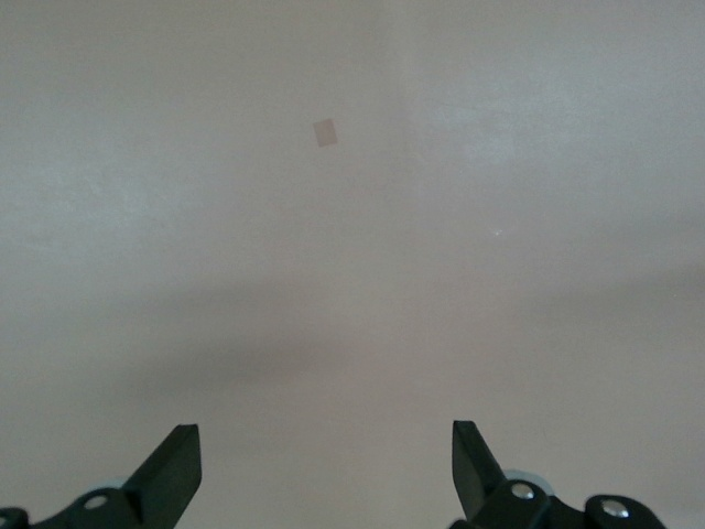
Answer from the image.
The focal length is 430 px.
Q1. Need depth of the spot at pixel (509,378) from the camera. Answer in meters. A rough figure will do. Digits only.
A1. 0.55

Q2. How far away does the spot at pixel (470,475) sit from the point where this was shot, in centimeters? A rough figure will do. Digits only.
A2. 12

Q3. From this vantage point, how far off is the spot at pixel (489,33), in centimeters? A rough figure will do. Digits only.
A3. 48

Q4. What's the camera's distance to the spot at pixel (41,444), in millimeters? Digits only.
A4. 568

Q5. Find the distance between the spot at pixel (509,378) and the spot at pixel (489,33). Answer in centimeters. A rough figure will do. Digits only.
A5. 42

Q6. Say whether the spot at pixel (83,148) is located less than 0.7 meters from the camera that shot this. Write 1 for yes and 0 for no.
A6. 1

